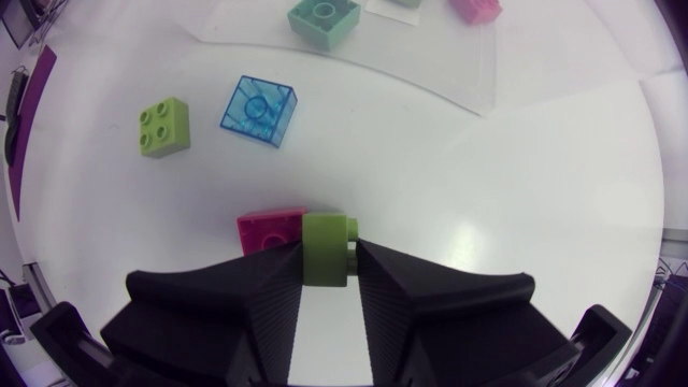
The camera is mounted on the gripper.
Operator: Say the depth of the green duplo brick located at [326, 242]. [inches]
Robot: The camera sees the green duplo brick located at [326, 242] at a depth of 3.9 inches.
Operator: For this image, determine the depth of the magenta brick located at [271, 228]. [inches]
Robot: The depth at the magenta brick located at [271, 228] is 4.2 inches.
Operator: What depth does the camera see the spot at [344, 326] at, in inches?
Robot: The spot at [344, 326] is at a depth of 5.2 inches.
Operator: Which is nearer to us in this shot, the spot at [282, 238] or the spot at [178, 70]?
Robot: Of the spot at [178, 70] and the spot at [282, 238], the one nearer the lens is the spot at [282, 238].
